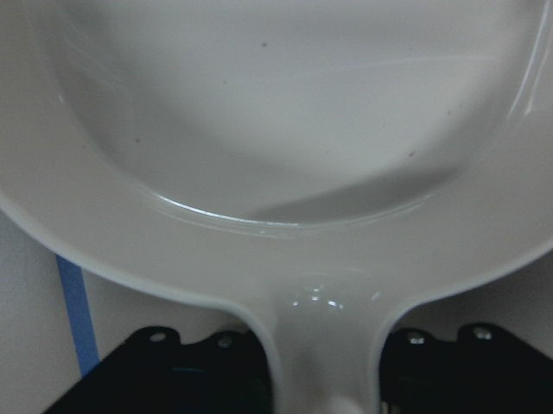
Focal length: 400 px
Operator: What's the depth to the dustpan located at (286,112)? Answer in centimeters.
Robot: It's 16.6 cm away.
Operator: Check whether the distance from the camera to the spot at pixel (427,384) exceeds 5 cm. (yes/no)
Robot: yes
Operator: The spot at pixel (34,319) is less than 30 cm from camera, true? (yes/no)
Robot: yes
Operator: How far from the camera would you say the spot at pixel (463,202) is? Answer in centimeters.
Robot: The depth is 16.2 cm.
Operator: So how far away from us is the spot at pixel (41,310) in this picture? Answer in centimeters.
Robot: That's 17.8 cm.
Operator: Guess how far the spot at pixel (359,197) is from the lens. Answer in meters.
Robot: 0.174 m.
